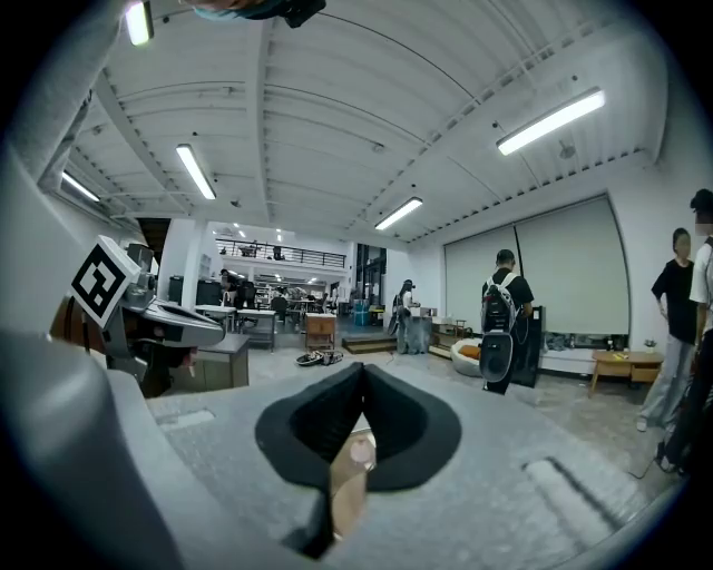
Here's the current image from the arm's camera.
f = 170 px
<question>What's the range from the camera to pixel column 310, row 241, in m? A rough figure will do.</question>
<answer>That's 6.58 metres.</answer>
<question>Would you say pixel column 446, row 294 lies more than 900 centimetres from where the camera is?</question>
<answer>no</answer>
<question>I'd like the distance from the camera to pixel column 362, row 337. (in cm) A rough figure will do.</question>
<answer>Close to 410 centimetres.</answer>
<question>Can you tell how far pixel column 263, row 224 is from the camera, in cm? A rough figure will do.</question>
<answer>349 centimetres.</answer>
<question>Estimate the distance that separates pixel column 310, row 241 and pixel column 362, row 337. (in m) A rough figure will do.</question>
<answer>Roughly 4.47 metres in a straight line.</answer>
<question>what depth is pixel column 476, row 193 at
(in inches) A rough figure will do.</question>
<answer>Pixel column 476, row 193 sits about 94 inches away.</answer>
